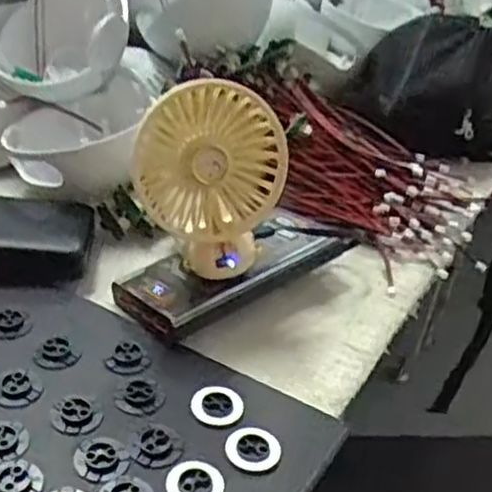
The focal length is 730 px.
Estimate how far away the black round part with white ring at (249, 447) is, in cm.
38.5
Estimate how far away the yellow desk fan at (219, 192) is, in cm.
43.0
